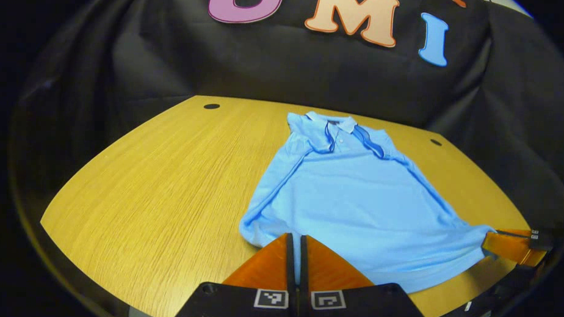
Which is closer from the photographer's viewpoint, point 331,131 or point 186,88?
point 331,131

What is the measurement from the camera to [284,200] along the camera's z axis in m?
0.270

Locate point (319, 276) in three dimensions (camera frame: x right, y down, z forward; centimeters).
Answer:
(1.8, 7.1, 8.5)

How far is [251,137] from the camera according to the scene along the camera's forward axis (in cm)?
42.9

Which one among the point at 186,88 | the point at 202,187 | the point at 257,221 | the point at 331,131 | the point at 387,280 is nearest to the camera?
the point at 387,280

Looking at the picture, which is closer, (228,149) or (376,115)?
(228,149)

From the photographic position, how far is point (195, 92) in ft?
2.186

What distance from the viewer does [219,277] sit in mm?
157

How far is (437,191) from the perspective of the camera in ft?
1.020

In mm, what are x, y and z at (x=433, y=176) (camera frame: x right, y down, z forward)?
(363, 50, 365)

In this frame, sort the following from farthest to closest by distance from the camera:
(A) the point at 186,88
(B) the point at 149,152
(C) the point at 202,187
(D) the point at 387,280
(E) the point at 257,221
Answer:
(A) the point at 186,88 > (B) the point at 149,152 > (C) the point at 202,187 > (E) the point at 257,221 > (D) the point at 387,280

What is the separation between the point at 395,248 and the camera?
0.197 metres

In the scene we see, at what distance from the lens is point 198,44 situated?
21.36 inches

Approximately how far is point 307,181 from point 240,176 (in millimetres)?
109

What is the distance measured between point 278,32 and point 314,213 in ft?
2.034

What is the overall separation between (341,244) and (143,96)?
2.753 ft

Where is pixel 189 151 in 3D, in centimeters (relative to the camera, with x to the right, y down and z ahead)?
(-18.1, -1.6, 35.2)

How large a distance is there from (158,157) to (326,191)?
311 mm

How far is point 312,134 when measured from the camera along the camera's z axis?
18.28 inches

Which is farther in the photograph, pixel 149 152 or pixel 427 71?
pixel 427 71

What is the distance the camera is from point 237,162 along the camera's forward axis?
1.116 ft

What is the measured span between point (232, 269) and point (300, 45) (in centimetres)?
67.6

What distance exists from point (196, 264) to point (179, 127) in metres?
0.377
